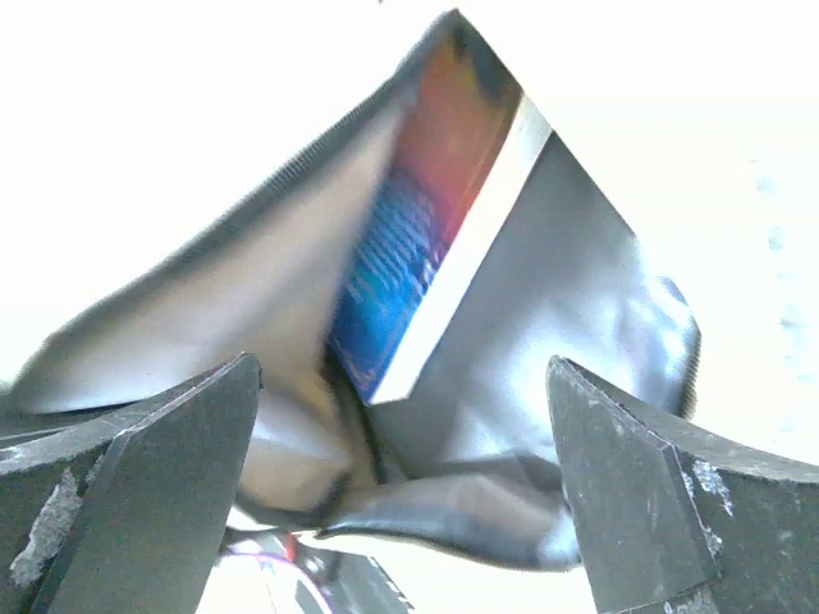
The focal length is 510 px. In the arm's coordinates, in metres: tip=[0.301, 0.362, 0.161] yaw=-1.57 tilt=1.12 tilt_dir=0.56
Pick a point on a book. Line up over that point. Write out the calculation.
Book: at (402, 319)
Going straight down, the gripper lands at: (632, 341)
Gap right in the image ~ -0.131 m
Gap up in the image ~ 0.007 m
Image right, in the arm's axes = (cos(yaw), sin(yaw)) = (cos(-1.57), sin(-1.57)) = (0.001, -1.000)
Image up, in the arm's axes = (-sin(yaw), cos(yaw)) = (1.000, 0.001)
Move = gap right * image right + gap up * image up = -0.131 * (0.001, -1.000) + 0.007 * (1.000, 0.001) = (0.007, 0.131) m
Goal = tip + move = (0.301, 0.362) + (0.007, 0.131) = (0.308, 0.493) m
Distance to move = sqrt(0.007**2 + 0.131**2) = 0.131 m
Lined up before moving (within 0.02 m)? 0.131 >= 0.02, so no
